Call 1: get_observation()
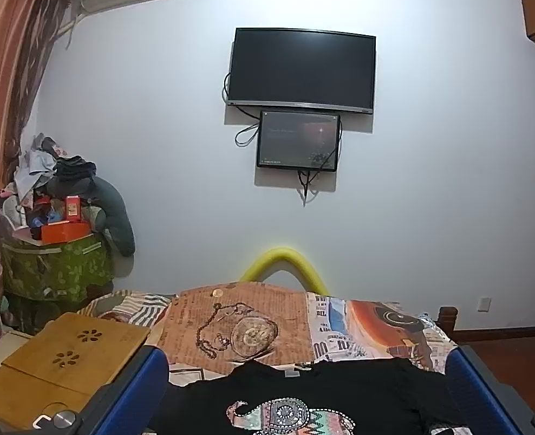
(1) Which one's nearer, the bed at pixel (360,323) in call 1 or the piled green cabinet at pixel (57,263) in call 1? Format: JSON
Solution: {"result": "bed"}
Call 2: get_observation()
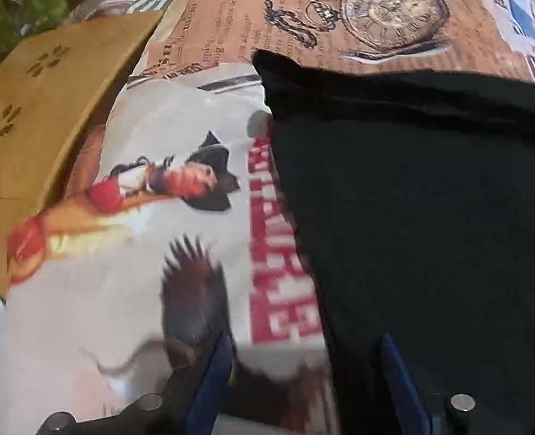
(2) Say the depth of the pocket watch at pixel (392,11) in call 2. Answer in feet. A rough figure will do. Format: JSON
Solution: {"result_ft": 1}
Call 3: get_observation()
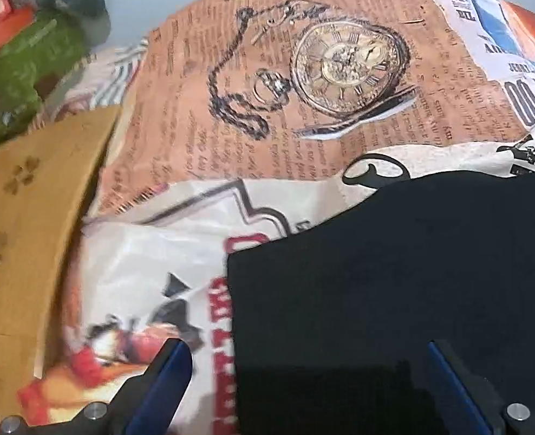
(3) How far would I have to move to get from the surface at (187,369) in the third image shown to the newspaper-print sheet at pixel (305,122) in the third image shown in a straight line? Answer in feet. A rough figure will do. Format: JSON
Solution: {"result_ft": 1}
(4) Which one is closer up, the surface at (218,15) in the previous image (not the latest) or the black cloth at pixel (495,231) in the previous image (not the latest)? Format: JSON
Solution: {"result": "black cloth at pixel (495,231) in the previous image (not the latest)"}
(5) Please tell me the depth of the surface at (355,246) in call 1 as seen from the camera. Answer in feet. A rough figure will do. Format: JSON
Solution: {"result_ft": 6}
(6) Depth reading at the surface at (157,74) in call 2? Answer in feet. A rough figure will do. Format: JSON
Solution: {"result_ft": 1}
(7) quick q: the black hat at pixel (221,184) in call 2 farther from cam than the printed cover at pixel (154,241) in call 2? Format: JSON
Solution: {"result": true}
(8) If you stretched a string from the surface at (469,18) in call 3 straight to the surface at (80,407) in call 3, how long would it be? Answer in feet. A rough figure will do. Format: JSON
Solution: {"result_ft": 2}
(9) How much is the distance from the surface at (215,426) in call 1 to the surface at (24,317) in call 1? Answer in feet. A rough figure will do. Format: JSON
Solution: {"result_ft": 6}
